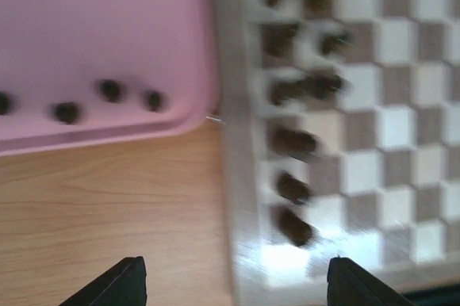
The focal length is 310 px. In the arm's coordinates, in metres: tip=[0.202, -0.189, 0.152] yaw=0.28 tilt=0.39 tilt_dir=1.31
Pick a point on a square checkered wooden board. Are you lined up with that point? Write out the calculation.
Square checkered wooden board: pixel (399, 174)
Spot straight below the gripper: (198, 192)
Gap right in the image ≈ 0.148 m
Gap up in the image ≈ 0.013 m
Image right, in the arm's axes = (cos(yaw), sin(yaw)) = (cos(0.28), sin(0.28)) = (0.961, 0.276)
Image up, in the arm's axes = (-sin(yaw), cos(yaw)) = (-0.276, 0.961)
Move = gap right × image right + gap up × image up = 0.148 × (0.961, 0.276) + 0.013 × (-0.276, 0.961) = (0.139, 0.053) m
Goal = tip + move = (0.202, -0.189) + (0.139, 0.053) = (0.341, -0.136) m
Distance to move = √(0.139² + 0.053²) = 0.149 m
Lined up (within 0.02 m)? 0.149 ≥ 0.02, so no
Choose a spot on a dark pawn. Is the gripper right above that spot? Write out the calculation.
Dark pawn: pixel (291, 189)
Spot straight below the gripper: (198, 192)
Gap right in the image ≈ 0.049 m
Gap up in the image ≈ 0.011 m
Image right, in the arm's axes = (cos(yaw), sin(yaw)) = (cos(0.28), sin(0.28)) = (0.961, 0.276)
Image up, in the arm's axes = (-sin(yaw), cos(yaw)) = (-0.276, 0.961)
Move = gap right × image right + gap up × image up = 0.049 × (0.961, 0.276) + 0.011 × (-0.276, 0.961) = (0.044, 0.024) m
Goal = tip + move = (0.202, -0.189) + (0.044, 0.024) = (0.246, -0.165) m
Distance to move = √(0.044² + 0.024²) = 0.050 m
Lined up (within 0.02 m)? 0.050 ≥ 0.02, so no
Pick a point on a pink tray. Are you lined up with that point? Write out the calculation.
Pink tray: pixel (62, 32)
Spot straight below the gripper: (198, 192)
Gap right in the image ≈ -0.088 m
Gap up in the image ≈ 0.110 m
Image right, in the arm's axes = (cos(yaw), sin(yaw)) = (cos(0.28), sin(0.28)) = (0.961, 0.276)
Image up, in the arm's axes = (-sin(yaw), cos(yaw)) = (-0.276, 0.961)
Move = gap right × image right + gap up × image up = -0.088 × (0.961, 0.276) + 0.110 × (-0.276, 0.961) = (-0.115, 0.081) m
Goal = tip + move = (0.202, -0.189) + (-0.115, 0.081) = (0.087, -0.108) m
Distance to move = √((-0.115)² + 0.081²) = 0.141 m
Lined up (within 0.02 m)? 0.141 ≥ 0.02, so no
